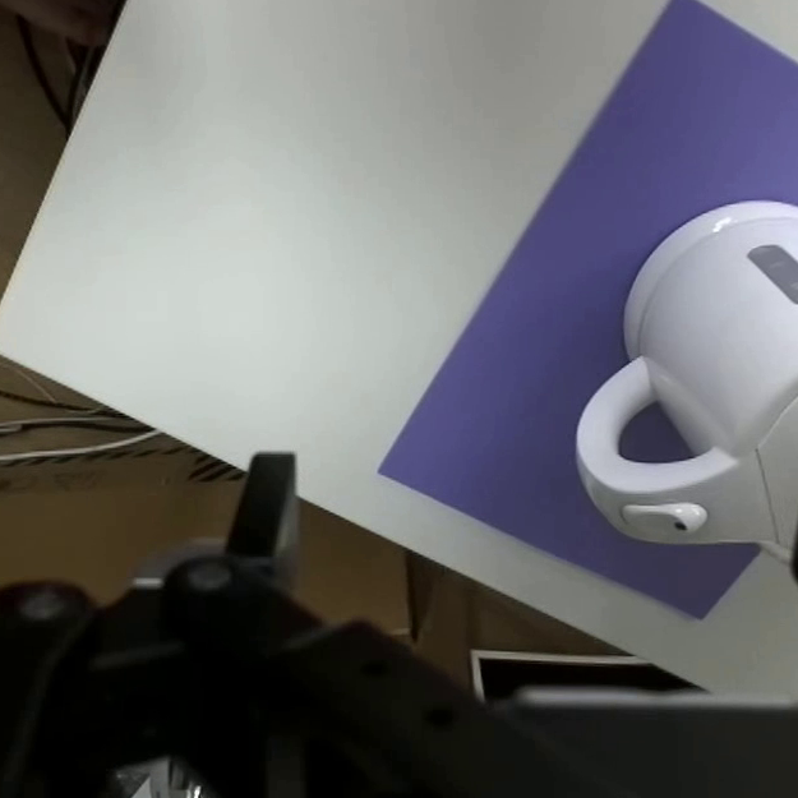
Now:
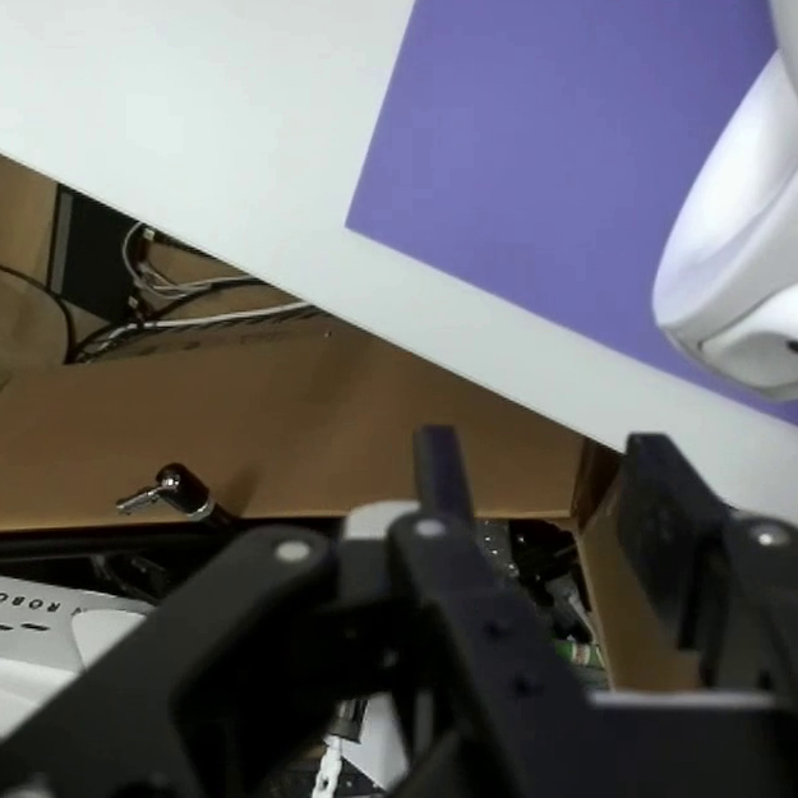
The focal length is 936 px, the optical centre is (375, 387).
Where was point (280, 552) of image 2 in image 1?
on the gripper
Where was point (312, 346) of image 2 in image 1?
[154, 494]
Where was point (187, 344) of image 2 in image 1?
out of view
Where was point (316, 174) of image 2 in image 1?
[361, 441]
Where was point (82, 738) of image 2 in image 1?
on the gripper
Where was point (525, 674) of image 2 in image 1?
on the gripper
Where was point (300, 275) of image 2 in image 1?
[335, 499]
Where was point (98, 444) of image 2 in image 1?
out of view
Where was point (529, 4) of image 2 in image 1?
[510, 364]
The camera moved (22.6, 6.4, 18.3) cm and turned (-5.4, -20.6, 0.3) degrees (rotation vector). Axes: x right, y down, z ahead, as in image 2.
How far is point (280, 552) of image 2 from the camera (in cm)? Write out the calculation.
Same point in image 1: it moves with the camera, so can't triangulate
Depth ≈ 11.8 cm
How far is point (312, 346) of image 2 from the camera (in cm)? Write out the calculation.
Same point in image 1: (154, 494)
Lens distortion: small
Without the rotation = (154, 494) rotated by (5.4, 20.6, -0.3) degrees = (496, 403)
Parallax in x = 496 − 312 = 184 px
Pixels from centre = 496 − 375 = 121 px
Depth = (focal length × move right − pixels from centre × move ahead) ÷ parallax = (936 × 22.6 − 121 × 18.3) ÷ 184 = (21153.6 − 2214.3) ÷ 184 = 18939.3 ÷ 184 = 102.9 cm
